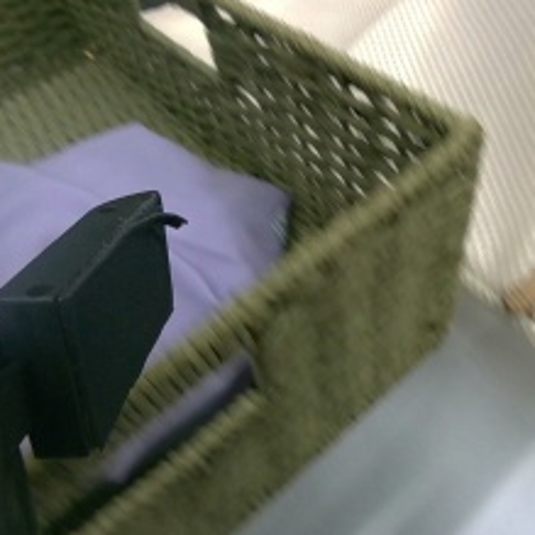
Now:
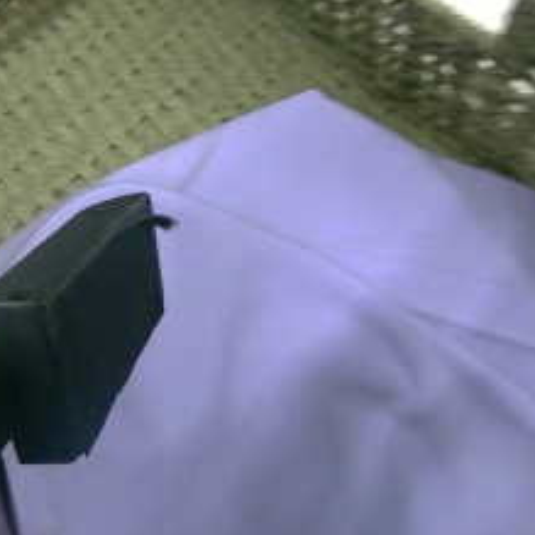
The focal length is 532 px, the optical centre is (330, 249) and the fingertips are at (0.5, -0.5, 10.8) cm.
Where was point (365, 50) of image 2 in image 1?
[187, 110]
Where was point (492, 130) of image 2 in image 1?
[245, 144]
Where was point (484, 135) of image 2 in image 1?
[243, 148]
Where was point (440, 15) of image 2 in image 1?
[196, 67]
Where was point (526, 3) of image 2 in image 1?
[212, 42]
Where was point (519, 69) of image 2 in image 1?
[232, 90]
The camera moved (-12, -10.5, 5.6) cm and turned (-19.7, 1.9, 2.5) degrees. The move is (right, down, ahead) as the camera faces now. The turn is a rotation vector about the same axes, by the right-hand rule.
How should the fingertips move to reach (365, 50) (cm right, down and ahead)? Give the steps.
In image 1: (187, 110)
Lens distortion: small
Without the rotation = (187, 110) rotated by (19.7, -1.9, -2.5) degrees = (130, -109)
Shift in x = 130 − 365 = -235 px
Pixels from centre = 130 − 330 = -200 px
Depth = (focal length × move right − pixels from centre × move ahead) / shift = (532 × (-12) − (-200) × 5.6) / (-235) = (-6384 − (-1120)) / (-235) = -5264 / (-235) = 22.4 cm
Right of the camera = (x − centre x) × depth / focal length = (365 − 330) × 22.4 / 532 = 1.5 cm
Down from the camera = (y − centre y) × depth / focal length = (50 − 249) × 22.4 / 532 = -8.4 cm
Offset = (right, down, depth) − fingertips = (1.5, -8.4, 22.4) − (0.5, -0.5, 10.8) = (1.0, -7.9, 11.6) cm
Between the fingers? no
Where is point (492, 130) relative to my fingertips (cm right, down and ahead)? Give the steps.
In image 1: (245, 144)
Lens distortion: small
Without the rotation = (245, 144) rotated by (19.7, -1.9, -2.5) degrees = (204, -65)
Shift in x = 204 − 492 = -288 px
Pixels from centre = 204 − 330 = -126 px
Depth = (focal length × move right − pixels from centre × move ahead) / shift = (532 × (-12) − (-126) × 5.6) / (-288) = (-6384 − (-705.6)) / (-288) = -5678.4 / (-288) = 19.7 cm
Right of the camera = (x − centre x) × depth / focal length = (492 − 330) × 19.7 / 532 = 6.0 cm
Down from the camera = (y − centre y) × depth / focal length = (130 − 249) × 19.7 / 532 = -4.4 cm
Offset = (right, down, depth) − fingertips = (6.0, -4.4, 19.7) − (0.5, -0.5, 10.8) = (5.5, -3.9, 8.9) cm
Between the fingers? no
